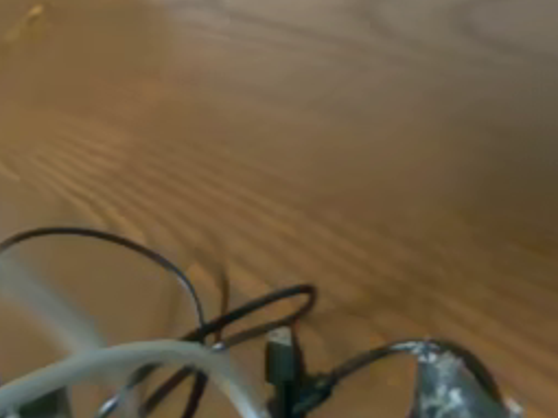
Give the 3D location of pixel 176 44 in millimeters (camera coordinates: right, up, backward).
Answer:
(-96, 153, -653)

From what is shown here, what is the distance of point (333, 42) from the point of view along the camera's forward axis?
534 mm

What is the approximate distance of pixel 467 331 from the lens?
1.099 ft

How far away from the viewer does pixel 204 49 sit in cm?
62.1

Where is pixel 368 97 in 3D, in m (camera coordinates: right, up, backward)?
(0.059, 0.074, -0.473)

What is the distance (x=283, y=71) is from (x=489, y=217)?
0.745 feet

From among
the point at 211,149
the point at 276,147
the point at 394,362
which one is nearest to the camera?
the point at 394,362

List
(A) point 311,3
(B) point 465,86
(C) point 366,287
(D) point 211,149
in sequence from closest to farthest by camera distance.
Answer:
(C) point 366,287 < (B) point 465,86 < (D) point 211,149 < (A) point 311,3

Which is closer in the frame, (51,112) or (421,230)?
(421,230)

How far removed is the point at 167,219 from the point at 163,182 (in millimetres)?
43

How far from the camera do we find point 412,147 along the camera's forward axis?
1.395ft

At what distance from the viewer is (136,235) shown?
1.628 ft

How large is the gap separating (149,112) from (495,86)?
29.1 cm

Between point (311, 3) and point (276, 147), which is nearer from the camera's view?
point (276, 147)

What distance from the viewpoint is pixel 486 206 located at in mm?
375

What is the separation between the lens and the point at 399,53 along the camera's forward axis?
48.7 cm

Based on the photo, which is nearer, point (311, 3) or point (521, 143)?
point (521, 143)

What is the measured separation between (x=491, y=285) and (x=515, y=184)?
0.06 meters

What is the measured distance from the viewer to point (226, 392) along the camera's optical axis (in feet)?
1.20

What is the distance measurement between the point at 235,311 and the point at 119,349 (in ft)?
0.25

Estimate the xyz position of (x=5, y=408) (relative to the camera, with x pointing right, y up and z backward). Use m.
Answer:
(-0.032, -0.023, -0.081)

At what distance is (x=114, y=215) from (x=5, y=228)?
12.7 cm

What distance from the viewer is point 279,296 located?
398mm
